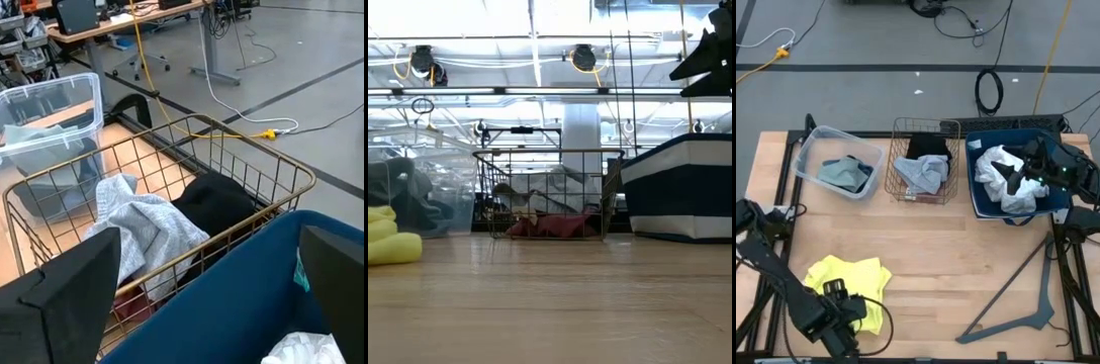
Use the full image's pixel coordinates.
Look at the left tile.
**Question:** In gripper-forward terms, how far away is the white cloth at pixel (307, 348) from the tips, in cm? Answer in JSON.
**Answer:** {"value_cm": 10.6}

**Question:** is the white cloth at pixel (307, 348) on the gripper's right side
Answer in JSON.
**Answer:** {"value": true}

